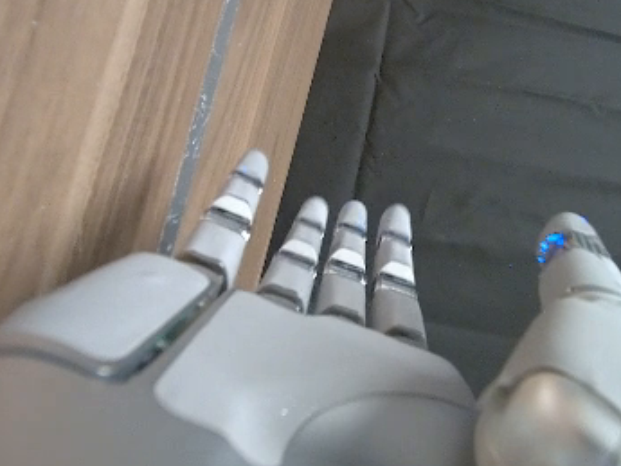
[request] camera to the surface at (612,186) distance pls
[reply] 17.7 inches
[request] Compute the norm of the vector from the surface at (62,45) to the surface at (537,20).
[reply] 20.4 inches
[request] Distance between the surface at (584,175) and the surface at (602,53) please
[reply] 5.7 inches
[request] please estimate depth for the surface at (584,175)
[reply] 17.8 inches
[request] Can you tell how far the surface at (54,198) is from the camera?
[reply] 6.0 inches
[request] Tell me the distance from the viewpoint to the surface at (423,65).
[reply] 18.4 inches
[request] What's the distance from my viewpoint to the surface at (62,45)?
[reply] 5.4 inches
